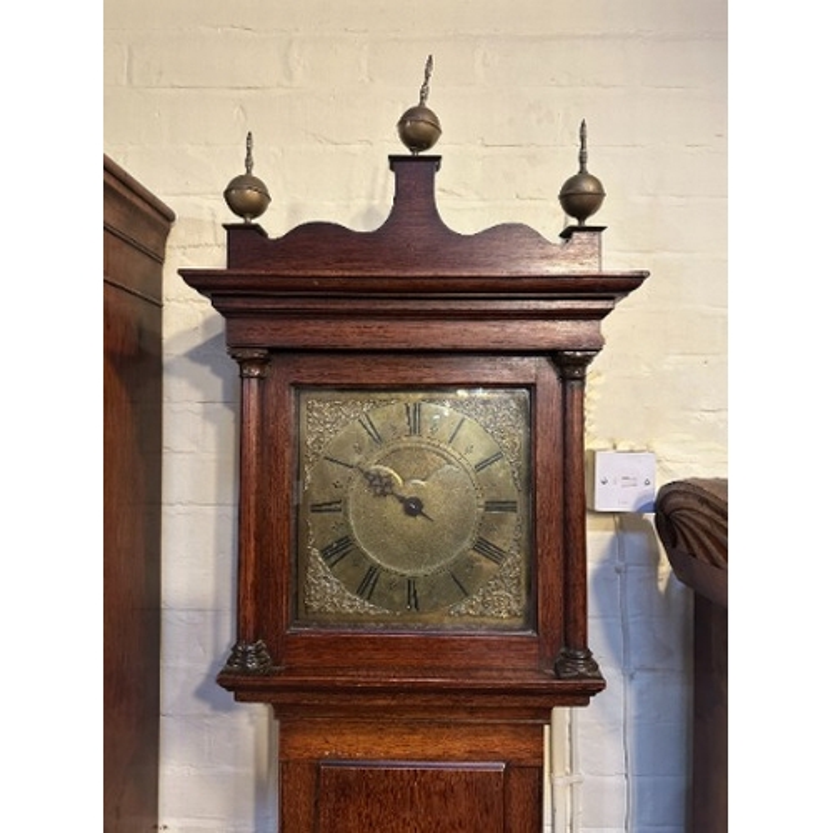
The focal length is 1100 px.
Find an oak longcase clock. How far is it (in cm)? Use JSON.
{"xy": [412, 505], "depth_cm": 130.1}
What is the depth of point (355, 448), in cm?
131.1
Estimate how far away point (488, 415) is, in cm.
131.0
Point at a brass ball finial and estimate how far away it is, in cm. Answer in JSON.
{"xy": [582, 187], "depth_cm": 126.3}
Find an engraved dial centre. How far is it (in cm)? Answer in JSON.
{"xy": [414, 507], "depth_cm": 130.1}
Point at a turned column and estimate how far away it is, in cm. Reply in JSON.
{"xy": [573, 513], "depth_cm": 128.7}
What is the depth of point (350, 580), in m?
1.308
